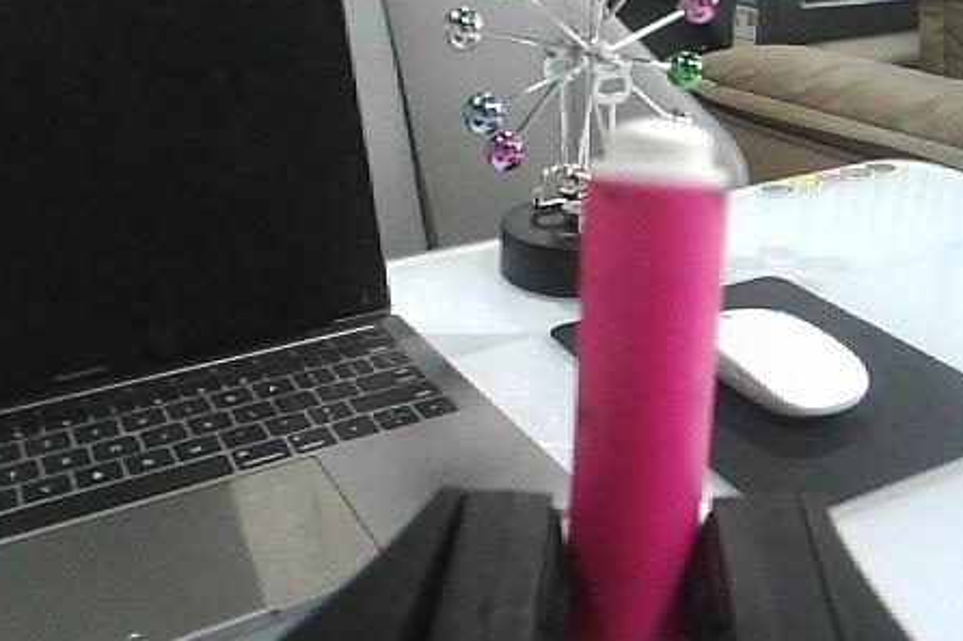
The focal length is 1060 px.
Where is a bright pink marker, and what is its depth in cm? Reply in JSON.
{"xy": [655, 210], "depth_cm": 9.8}
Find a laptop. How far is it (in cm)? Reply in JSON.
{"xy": [197, 424], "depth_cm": 47.2}
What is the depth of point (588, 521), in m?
0.11
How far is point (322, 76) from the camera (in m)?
0.54
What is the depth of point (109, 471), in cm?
43.7
